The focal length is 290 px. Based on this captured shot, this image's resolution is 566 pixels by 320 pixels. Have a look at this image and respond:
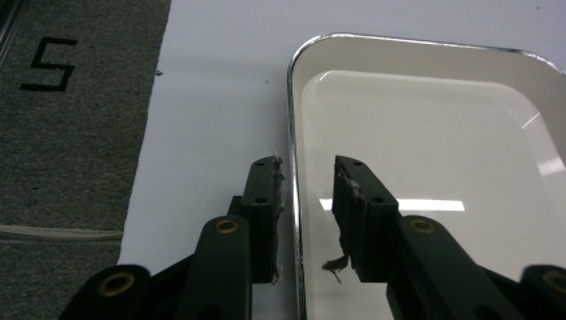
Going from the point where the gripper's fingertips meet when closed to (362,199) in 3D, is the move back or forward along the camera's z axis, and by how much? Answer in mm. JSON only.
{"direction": "back", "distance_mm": 39}

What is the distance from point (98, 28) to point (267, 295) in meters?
1.189

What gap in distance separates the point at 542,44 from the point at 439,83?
0.090m

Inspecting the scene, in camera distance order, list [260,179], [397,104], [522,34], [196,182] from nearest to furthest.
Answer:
1. [260,179]
2. [196,182]
3. [397,104]
4. [522,34]

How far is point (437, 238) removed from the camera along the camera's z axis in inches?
2.48

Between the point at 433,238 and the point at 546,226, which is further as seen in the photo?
the point at 546,226

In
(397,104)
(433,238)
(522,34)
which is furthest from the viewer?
(522,34)

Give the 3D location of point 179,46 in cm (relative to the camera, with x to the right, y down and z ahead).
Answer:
(-5.4, -6.0, 15.2)

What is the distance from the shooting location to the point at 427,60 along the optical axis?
0.154 meters

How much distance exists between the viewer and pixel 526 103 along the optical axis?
0.166 m

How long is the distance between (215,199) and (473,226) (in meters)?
0.116

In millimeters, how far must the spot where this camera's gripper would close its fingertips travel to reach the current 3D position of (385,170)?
44

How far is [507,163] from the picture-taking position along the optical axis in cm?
14.7

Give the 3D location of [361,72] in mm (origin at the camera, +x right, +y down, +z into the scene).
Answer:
(42, -47, 157)

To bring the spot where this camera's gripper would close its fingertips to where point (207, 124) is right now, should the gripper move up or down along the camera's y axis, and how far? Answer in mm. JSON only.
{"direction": "up", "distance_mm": 24}

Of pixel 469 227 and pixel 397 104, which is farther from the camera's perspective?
pixel 397 104

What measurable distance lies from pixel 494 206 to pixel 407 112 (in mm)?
60

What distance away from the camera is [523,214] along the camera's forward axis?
137mm

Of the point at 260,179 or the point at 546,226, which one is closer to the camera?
the point at 260,179

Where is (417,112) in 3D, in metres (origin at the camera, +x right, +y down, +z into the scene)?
(0.070, -0.025, 0.152)

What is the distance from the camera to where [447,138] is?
148mm

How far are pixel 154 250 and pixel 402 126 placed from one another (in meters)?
0.127

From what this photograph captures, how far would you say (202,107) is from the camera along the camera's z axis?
0.455ft

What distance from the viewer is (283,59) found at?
154mm

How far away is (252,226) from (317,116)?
8.3 centimetres

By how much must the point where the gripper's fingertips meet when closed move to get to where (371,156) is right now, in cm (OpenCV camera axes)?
(3.2, -0.9, 2.4)

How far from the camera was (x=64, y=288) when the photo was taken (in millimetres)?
692
